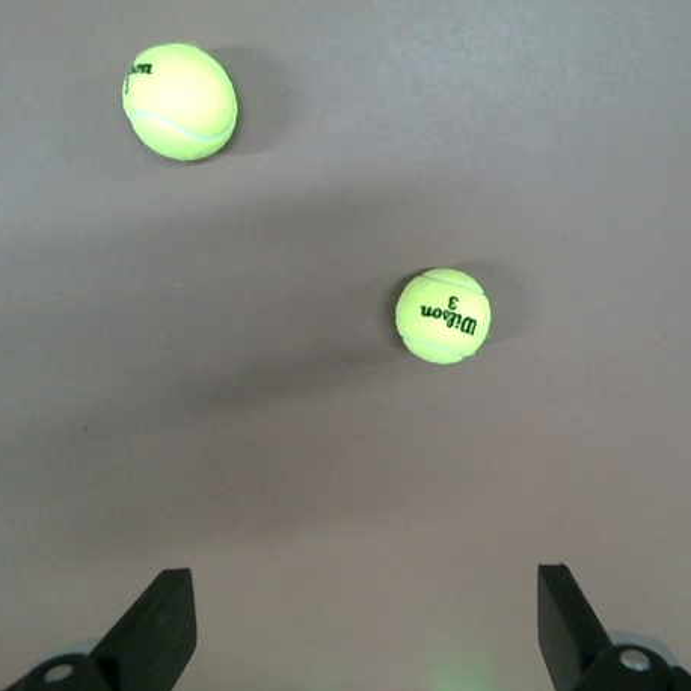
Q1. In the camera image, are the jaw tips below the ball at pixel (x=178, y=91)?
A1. yes

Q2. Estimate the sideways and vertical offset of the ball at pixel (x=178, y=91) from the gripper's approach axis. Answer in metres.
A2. left: 0.121 metres, up: 0.199 metres

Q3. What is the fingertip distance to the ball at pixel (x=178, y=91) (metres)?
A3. 0.309 metres

